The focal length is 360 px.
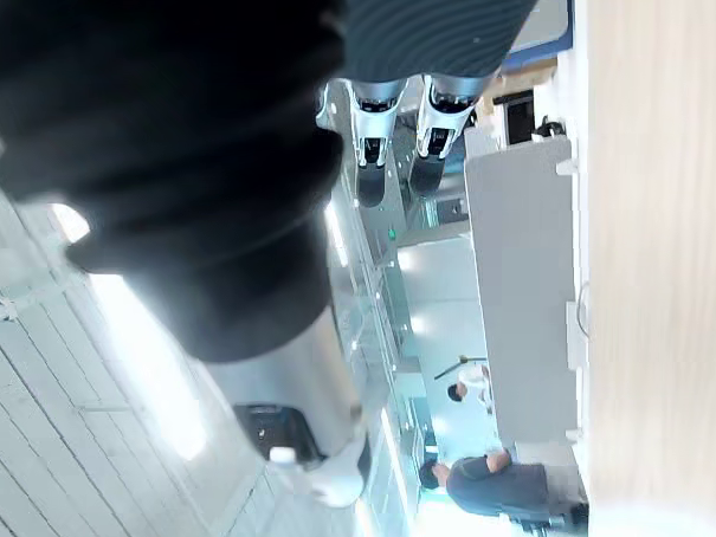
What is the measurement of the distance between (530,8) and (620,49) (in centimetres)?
19.0

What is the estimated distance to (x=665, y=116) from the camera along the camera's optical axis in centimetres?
19.0

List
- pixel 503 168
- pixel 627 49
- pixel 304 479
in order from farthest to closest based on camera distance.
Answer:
1. pixel 503 168
2. pixel 627 49
3. pixel 304 479

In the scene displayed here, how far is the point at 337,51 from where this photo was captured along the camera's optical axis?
0.057m

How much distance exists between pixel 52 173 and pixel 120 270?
1.5 cm

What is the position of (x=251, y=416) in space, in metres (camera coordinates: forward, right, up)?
(0.062, -0.019, -0.027)

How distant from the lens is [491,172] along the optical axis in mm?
1090

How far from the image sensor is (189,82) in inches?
1.49

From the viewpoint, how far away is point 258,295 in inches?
1.95

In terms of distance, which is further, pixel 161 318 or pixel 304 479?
pixel 304 479

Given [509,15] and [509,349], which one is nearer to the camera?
[509,15]

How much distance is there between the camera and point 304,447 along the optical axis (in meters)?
0.068

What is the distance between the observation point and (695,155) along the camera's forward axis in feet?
0.573

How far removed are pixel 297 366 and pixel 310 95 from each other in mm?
41

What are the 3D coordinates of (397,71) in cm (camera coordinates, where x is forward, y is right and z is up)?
(9.5, 1.0, 5.1)

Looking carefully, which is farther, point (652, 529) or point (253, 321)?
point (652, 529)

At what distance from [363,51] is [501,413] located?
4.985 feet

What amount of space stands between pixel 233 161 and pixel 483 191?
116.7cm

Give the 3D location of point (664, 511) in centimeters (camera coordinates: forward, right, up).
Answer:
(23.9, 20.7, -16.4)

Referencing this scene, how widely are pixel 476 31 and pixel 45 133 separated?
8.2cm

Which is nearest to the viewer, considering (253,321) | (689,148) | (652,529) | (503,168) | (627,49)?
(253,321)

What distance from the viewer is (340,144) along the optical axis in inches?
2.56

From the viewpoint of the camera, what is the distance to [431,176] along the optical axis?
18.7 cm
